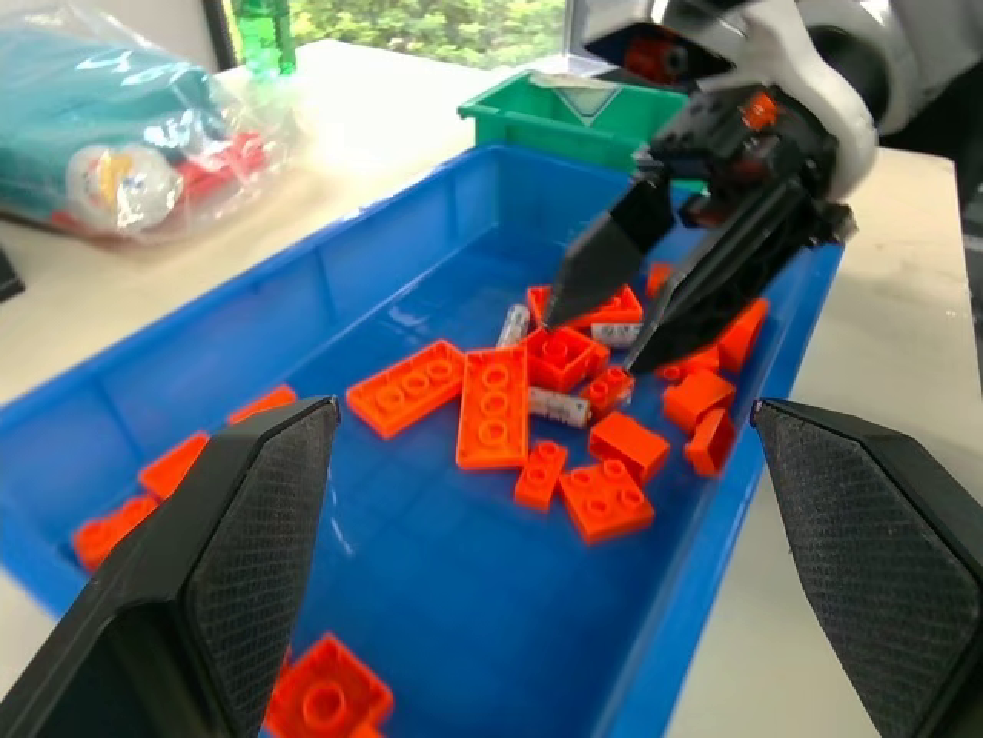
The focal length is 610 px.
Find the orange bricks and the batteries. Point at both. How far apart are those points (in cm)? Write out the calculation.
Orange bricks: at (492, 403), depth ≈ 26.1 cm
Batteries: at (562, 406), depth ≈ 26.7 cm
Offset across the image ≈ 3.1 cm
Depth offset = 26.7 − 26.1 = 0.6 cm
Straight-line distance = √(offset across the image² + depth offset²) = √(3.1² + 0.6²) = 3.2 cm
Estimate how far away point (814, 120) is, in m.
0.183
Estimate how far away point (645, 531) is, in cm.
23.0
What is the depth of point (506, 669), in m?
0.189
